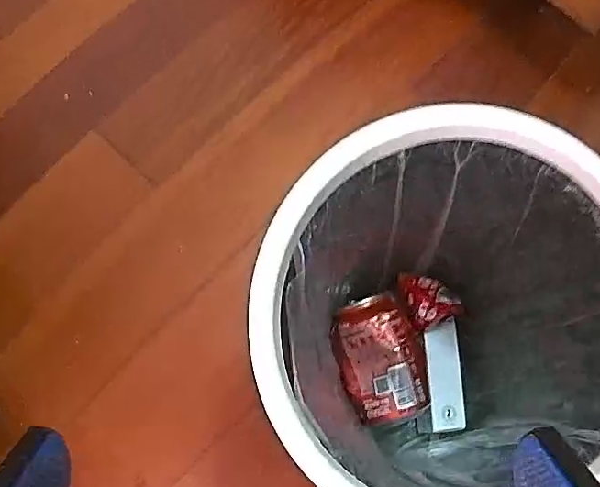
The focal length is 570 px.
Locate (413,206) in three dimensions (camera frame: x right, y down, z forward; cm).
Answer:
(8.3, -2.7, 40.5)

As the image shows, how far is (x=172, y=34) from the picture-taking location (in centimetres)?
68.8

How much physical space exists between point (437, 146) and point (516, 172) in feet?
0.199

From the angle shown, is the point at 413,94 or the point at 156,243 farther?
the point at 413,94

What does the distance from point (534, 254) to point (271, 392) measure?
0.240 meters

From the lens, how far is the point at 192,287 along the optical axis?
0.582 meters

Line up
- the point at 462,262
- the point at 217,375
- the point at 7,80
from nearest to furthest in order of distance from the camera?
the point at 462,262 → the point at 217,375 → the point at 7,80

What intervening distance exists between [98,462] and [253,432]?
168mm

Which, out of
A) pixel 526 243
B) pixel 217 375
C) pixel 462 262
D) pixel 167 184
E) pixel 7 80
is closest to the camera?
pixel 526 243

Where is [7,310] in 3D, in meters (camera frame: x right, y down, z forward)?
(-0.332, 0.073, 0.576)

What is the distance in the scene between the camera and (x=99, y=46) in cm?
68.7

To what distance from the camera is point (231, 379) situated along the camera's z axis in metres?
0.551

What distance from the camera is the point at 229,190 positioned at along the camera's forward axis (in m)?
0.616

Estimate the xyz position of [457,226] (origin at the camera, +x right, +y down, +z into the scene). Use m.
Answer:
(0.125, -0.014, 0.436)

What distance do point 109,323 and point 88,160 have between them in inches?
7.92

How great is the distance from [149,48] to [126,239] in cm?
26.3

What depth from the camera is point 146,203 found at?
2.013 feet

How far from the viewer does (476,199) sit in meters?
0.391

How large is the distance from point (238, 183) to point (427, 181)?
0.290 m

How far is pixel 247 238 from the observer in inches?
23.53

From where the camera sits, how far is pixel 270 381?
280 mm

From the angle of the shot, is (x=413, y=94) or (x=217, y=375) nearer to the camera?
(x=217, y=375)

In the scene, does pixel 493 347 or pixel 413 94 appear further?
pixel 413 94
